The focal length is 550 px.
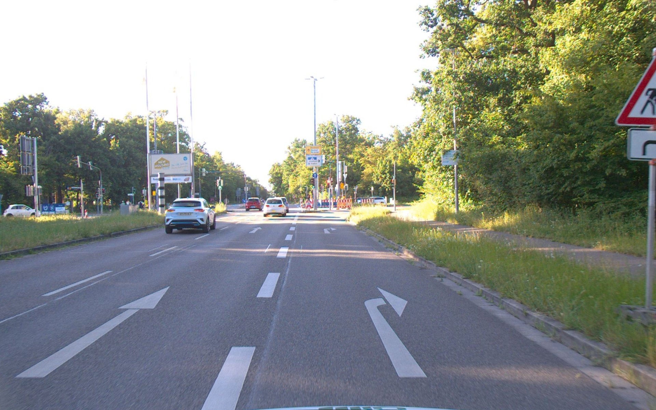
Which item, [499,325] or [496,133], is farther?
[496,133]

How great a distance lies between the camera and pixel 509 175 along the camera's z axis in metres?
23.2

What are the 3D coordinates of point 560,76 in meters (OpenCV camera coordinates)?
(9.31, -4.88, 22.59)

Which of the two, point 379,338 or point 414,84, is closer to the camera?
point 379,338

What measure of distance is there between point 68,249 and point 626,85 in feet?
59.4

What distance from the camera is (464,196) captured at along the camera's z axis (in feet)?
110

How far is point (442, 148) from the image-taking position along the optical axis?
2891 cm

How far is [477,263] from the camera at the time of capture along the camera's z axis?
34.6 ft

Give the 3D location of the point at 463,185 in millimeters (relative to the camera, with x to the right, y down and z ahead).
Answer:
(7122, -861, 30110)

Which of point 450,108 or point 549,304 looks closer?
point 549,304

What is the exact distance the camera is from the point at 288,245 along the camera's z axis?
18247 mm

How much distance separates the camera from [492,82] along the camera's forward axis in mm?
28092

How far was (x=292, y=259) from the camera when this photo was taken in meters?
14.1

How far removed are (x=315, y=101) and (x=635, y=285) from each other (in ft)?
190

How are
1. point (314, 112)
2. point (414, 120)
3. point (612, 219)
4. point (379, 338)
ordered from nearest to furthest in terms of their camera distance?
1. point (379, 338)
2. point (612, 219)
3. point (414, 120)
4. point (314, 112)

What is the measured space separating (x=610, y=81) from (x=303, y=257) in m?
11.7

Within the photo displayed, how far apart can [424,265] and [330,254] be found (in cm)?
324

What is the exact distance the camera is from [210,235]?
22959mm

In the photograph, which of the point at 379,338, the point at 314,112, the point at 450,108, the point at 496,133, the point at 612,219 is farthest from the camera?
the point at 314,112

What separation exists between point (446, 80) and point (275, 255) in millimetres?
17098

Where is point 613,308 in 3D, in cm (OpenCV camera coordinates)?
(311, 113, 612)

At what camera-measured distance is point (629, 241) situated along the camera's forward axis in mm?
13402

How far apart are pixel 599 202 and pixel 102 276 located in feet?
47.2
